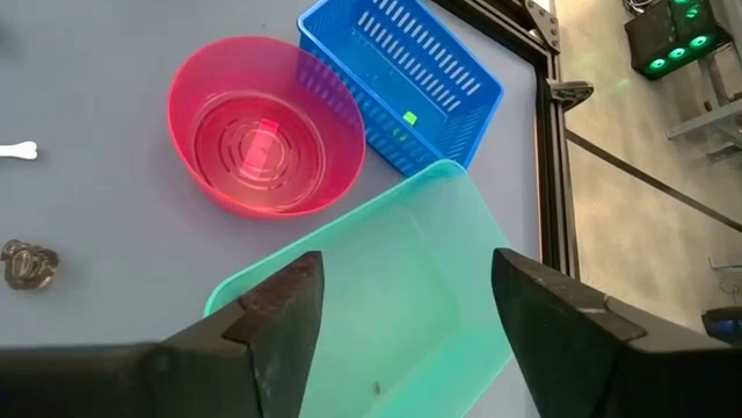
(1) With respect to the gripper, is the teal bin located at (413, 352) located on the left or on the right?
Solution: right
(2) Teleop check: in the wrist view, should I jog up or down to line up with the white bone, and how far?
Solution: up: 0.6 in
(3) What's the distance from my viewpoint to the teal bin?
Solution: 10.6 in
(4) How far must the end effector move forward until its tips are level with the white bone?
Solution: 3.8 in
(5) Does the white bone lie left or right of the jaws?
Solution: left
